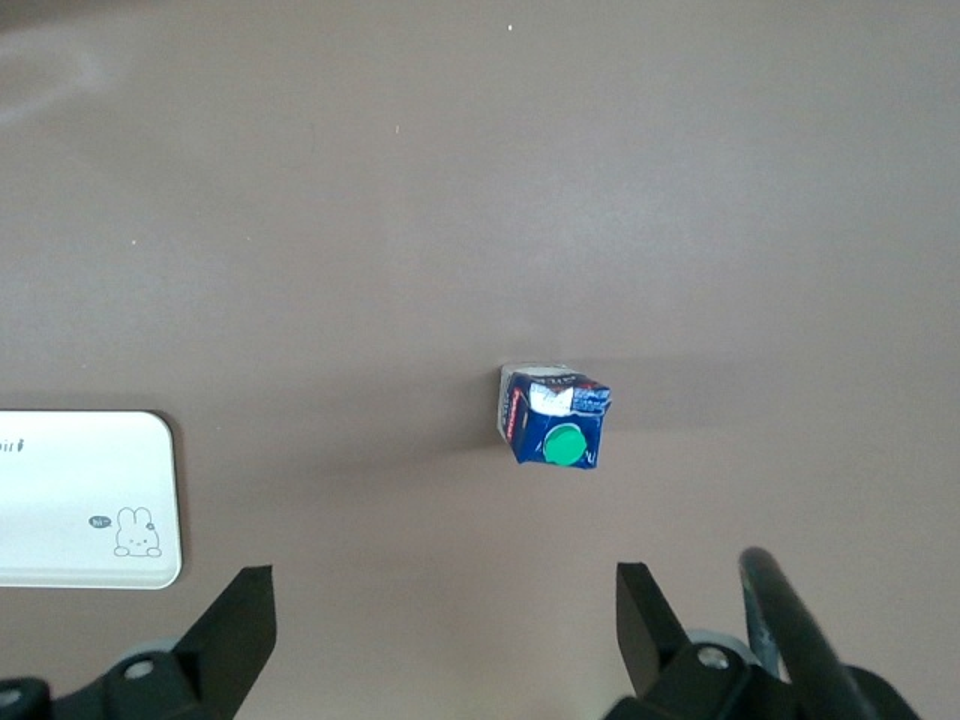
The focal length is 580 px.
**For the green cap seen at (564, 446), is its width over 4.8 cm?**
No.

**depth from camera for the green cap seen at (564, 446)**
About 46 cm.

